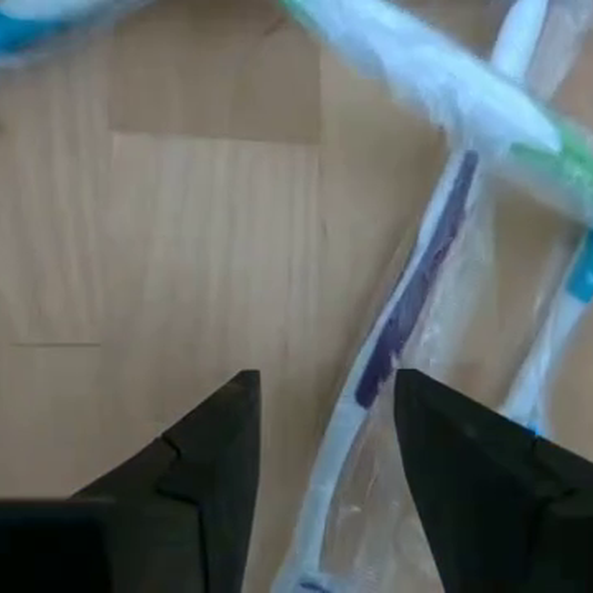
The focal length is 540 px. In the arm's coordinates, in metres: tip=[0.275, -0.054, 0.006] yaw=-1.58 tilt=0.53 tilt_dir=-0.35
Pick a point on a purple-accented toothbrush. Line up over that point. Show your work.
Purple-accented toothbrush: pixel (404, 331)
Spot straight below the gripper: (313, 388)
Gap right in the picture ≈ 0.023 m
Gap up in the picture ≈ 0.013 m
Picture right, in the arm's axes = (cos(yaw), sin(yaw)) = (cos(-1.58), sin(-1.58)) = (-0.009, -1.000)
Picture up, in the arm's axes = (-sin(yaw), cos(yaw)) = (1.000, -0.009)
Move = gap right × picture right + gap up × picture up = 0.023 × (-0.009, -1.000) + 0.013 × (1.000, -0.009) = (0.013, -0.023) m
Goal = tip + move = (0.275, -0.054) + (0.013, -0.023) = (0.288, -0.077) m
Length of the move = √(0.013² + (-0.023)²) = 0.026 m
Lined up to begin with (within 0.02 m)? 0.026 ≥ 0.02, so no
